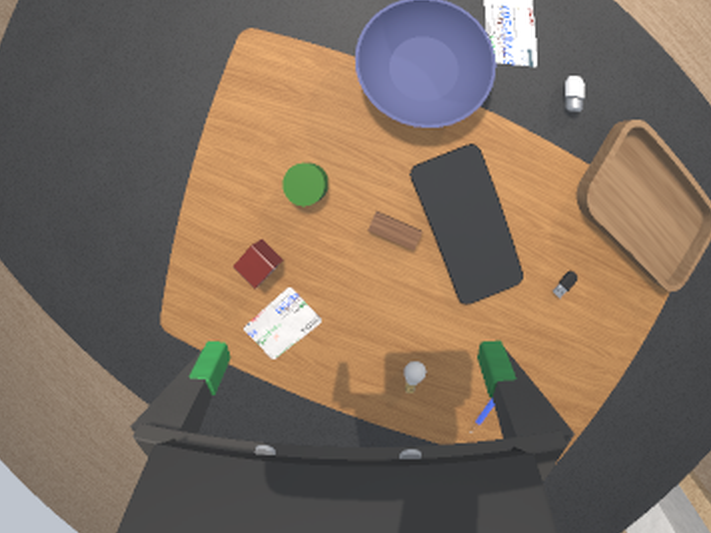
Operator: The bulb at column 414, row 376 — depth? Use inches. A rough figure will do.
Robot: 15
Operator: How far does the camera sit from the cap at column 306, row 184? Use inches. A rough figure will do.
Robot: 14
Operator: Can you tell if the card at column 282, row 324 is closer to the camera than the phone at column 468, row 222?
Robot: no
Operator: I'm trying to figure out how much farther back the spot at pixel column 224, row 222 is than the bowl at column 426, row 62. Any idea? Use inches. A rough figure will do.
Robot: 3
Operator: Could you estimate how far the USB stick at column 566, row 284 is from the camera? Use inches. A rough figure will do.
Robot: 14
Operator: i need the depth for the spot at pixel column 548, row 216
Use inches. A rough figure will do.
Robot: 14
Operator: Tell me if the block at column 394, row 230 is beyond 30 inches from the camera.
Robot: no
Operator: Give me the range from the camera to the spot at pixel column 144, row 146. Use inches. A rough figure will do.
Robot: 15
